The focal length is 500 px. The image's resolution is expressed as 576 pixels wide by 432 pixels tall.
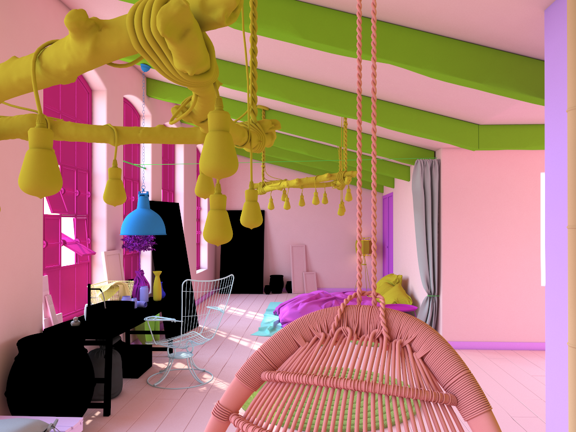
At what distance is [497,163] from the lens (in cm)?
724

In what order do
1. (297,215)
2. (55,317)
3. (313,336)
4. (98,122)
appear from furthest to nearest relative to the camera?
(297,215), (98,122), (55,317), (313,336)

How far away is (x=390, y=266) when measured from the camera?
1218 cm

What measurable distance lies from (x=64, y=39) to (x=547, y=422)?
122 inches

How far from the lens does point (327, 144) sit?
9637 millimetres

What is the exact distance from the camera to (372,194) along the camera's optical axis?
1.28 meters

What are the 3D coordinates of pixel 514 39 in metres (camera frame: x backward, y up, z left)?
(-3.38, 1.24, -1.54)

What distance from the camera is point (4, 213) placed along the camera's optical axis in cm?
422

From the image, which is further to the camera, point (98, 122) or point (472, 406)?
point (98, 122)

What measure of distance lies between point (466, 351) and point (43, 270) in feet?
18.4

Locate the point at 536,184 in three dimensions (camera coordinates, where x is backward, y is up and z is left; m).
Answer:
(-7.22, 0.54, -3.59)

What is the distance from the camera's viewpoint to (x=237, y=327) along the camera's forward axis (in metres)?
8.77

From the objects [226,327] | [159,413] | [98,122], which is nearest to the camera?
[159,413]

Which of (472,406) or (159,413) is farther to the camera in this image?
(159,413)

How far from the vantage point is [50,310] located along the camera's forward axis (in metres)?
5.20

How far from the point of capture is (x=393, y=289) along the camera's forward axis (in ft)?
30.5

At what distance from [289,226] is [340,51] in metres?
9.82

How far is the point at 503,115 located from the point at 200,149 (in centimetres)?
842

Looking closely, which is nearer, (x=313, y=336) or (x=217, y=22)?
(x=217, y=22)

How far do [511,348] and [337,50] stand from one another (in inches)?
216

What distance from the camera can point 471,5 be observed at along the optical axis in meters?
3.10

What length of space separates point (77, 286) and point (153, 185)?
8.52 ft

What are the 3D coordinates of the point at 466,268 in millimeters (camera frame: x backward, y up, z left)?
(-7258, -673, -2598)
